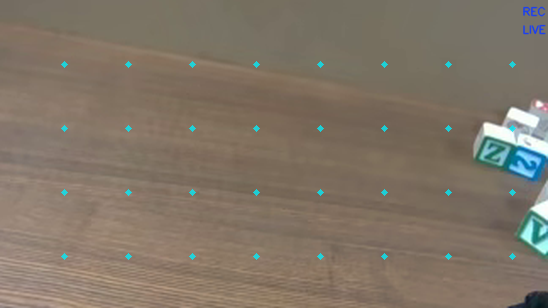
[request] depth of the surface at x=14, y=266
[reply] 319mm
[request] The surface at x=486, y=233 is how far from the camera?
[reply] 445mm
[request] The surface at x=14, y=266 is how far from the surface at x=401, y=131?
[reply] 387mm
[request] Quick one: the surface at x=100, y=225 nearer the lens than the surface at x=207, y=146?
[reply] yes
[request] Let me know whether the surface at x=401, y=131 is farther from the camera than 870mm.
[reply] no
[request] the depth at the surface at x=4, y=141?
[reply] 418mm
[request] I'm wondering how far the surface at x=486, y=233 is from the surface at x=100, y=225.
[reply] 295mm
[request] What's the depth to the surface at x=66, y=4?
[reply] 593mm
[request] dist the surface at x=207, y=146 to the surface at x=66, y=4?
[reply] 265mm
